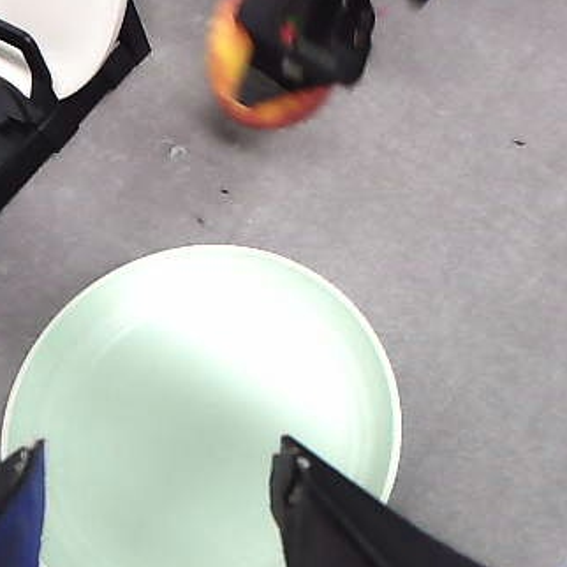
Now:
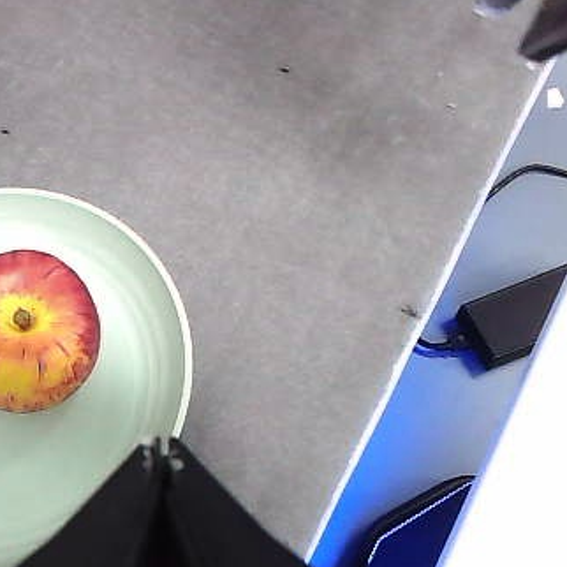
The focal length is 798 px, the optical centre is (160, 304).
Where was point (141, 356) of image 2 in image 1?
[347, 425]
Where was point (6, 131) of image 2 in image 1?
[225, 190]
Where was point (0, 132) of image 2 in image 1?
[220, 192]
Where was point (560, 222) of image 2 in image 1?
out of view
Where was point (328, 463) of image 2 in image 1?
[545, 565]
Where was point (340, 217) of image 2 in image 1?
out of view
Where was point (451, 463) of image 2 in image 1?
out of view
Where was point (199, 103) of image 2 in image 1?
[423, 172]
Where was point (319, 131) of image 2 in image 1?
[554, 208]
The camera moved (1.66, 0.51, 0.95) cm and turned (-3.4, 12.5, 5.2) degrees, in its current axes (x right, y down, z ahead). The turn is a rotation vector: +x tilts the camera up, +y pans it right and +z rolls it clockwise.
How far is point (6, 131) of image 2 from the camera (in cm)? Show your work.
In image 1: (225, 190)
Lens distortion: small
With the camera's turn undone = (225, 190) rotated by (3.4, -12.5, -5.2) degrees = (37, 142)
Disparity in x = 37 - 6 = 31 px
Pixels from centre = 37 - 160 = -123 px
Depth = (focal length · move right - pixels from centre · move ahead) / disparity = (798 · 1.66 - (-123) · 0.95) / 31 = (1324.68 - (-116.85)) / 31 = 1441.53 / 31 = 46.5 cm
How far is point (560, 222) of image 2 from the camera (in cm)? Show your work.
In image 1: out of view, so can't triangulate
Depth ≈ 126.4 cm
